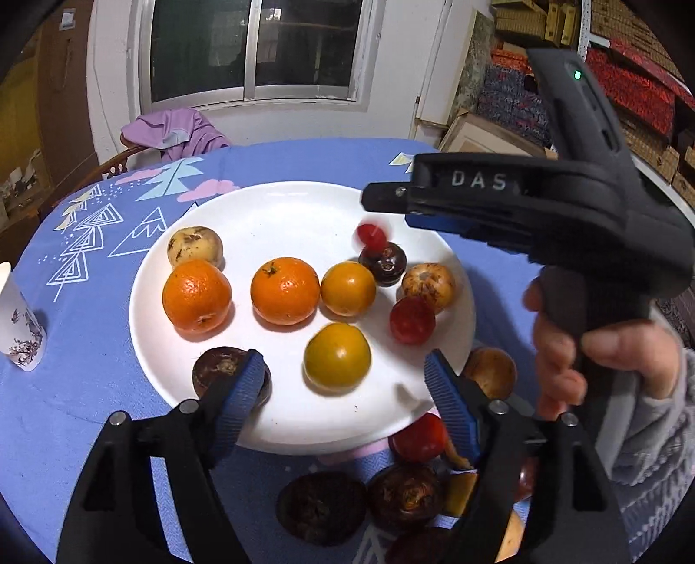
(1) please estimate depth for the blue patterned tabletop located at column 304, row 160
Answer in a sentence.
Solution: It's roughly 0.391 m from the lens.
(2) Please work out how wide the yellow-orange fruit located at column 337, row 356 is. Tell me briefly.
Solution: roughly 0.038 m
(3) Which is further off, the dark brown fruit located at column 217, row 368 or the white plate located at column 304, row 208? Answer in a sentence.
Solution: That would be the white plate.
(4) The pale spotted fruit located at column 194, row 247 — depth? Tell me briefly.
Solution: 0.170 m from the camera.
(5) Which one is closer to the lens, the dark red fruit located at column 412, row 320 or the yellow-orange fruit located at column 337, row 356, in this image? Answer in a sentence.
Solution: The yellow-orange fruit is closer to the camera.
